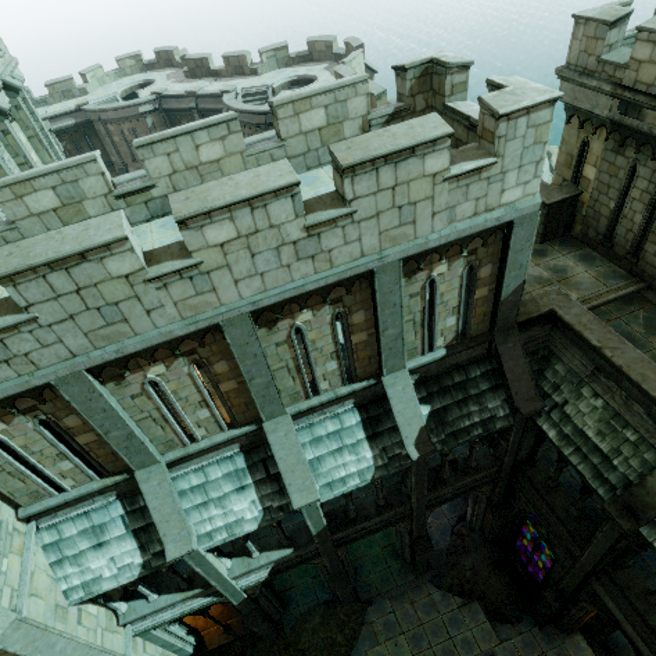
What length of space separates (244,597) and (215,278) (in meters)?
11.1

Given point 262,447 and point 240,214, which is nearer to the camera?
point 240,214

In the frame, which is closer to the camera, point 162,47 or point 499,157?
point 499,157

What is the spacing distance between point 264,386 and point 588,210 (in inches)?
462

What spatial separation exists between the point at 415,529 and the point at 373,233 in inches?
434

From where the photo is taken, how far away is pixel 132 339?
809 centimetres

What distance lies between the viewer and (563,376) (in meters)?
12.0

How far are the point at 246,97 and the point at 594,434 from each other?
32155 millimetres

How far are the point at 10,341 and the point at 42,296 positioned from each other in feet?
3.51

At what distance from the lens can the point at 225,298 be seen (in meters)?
8.23

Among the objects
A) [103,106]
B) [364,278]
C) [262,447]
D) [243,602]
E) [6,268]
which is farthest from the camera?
[103,106]

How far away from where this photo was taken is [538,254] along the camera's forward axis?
14.9m

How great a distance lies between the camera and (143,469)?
10251 mm

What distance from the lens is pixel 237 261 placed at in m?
7.86

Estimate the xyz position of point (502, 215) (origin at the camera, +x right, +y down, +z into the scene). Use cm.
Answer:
(355, -225, 927)

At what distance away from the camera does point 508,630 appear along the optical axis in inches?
622

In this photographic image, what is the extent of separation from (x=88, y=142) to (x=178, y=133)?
3568 centimetres

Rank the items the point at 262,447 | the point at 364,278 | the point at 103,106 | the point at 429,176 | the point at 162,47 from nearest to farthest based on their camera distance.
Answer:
the point at 429,176, the point at 364,278, the point at 262,447, the point at 103,106, the point at 162,47

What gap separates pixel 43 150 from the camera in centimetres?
2229

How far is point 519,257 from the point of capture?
10.2 metres

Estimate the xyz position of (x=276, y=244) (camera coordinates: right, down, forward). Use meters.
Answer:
(-0.90, -1.43, 7.92)

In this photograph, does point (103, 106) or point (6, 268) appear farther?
point (103, 106)

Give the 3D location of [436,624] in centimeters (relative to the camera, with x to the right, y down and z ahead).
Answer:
(417, 1145, 1623)
